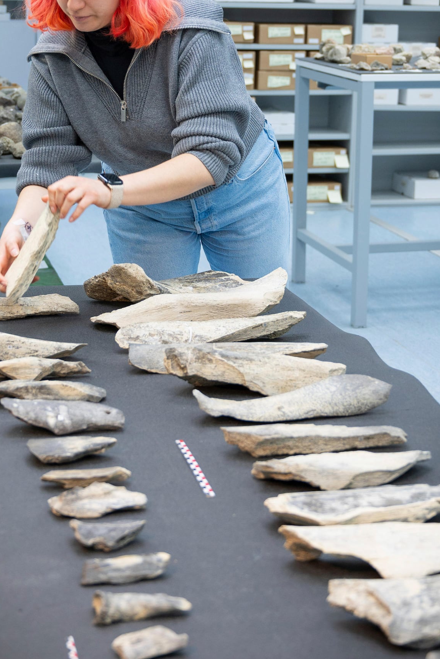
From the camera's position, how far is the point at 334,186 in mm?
5963

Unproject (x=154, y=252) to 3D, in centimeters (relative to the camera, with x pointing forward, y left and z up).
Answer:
(203, 15, 17)

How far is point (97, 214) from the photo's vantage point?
557 cm

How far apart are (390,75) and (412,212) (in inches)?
91.0

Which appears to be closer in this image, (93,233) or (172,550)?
(172,550)

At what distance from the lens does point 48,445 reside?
3.58 feet

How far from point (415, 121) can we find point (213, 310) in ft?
16.7

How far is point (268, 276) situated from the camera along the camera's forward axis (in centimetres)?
170

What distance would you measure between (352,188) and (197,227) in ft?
13.2

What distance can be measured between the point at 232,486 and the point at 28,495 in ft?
0.75

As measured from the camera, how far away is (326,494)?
986 millimetres

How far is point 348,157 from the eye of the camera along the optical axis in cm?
589

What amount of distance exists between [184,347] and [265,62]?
473cm

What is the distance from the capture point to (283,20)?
603 cm

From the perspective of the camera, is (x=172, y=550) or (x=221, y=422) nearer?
(x=172, y=550)

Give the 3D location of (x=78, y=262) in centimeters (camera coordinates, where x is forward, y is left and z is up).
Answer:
(450, 71, 34)

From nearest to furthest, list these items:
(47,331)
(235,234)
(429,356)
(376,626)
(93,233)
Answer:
(376,626) < (47,331) < (235,234) < (429,356) < (93,233)

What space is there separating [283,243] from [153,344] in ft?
2.35

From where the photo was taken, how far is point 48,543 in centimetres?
92

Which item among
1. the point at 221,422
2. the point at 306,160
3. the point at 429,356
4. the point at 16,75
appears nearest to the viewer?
the point at 221,422

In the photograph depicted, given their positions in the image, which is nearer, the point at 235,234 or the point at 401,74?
the point at 235,234

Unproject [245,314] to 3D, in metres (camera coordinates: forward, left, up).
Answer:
(1.57, -0.04, 0.03)

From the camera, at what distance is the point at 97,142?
1.86 metres
